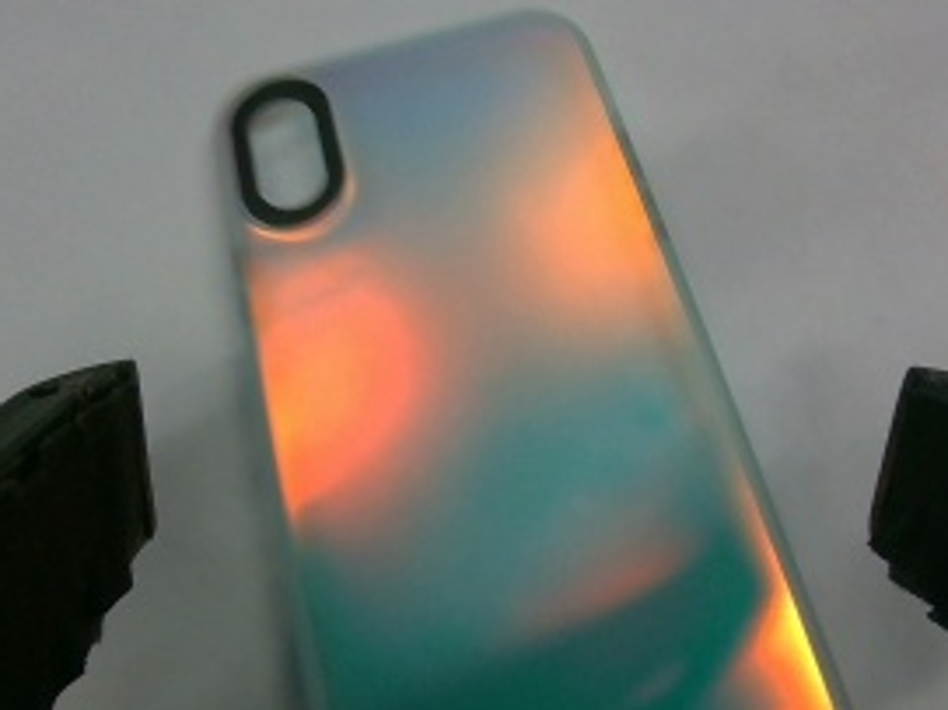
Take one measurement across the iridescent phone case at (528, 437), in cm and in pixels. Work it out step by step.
Real size ≈ 8.2 cm
Endpoints: (257, 504), (726, 390)
Apparent size = √((726 − 257)² + (504 − 390)²) = 483 px
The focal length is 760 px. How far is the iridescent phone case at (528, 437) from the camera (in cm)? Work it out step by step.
Depth = focal length × real size ÷ apparent size = 760 × 8.2 ÷ 483 = 12.9 cm
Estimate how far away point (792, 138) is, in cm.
14.5
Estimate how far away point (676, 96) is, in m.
0.150
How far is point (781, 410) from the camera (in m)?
0.128
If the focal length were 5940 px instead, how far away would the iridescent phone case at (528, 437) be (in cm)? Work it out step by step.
Depth = focal length × real size ÷ apparent size = 5940 × 8.2 ÷ 483 = 100.8 cm
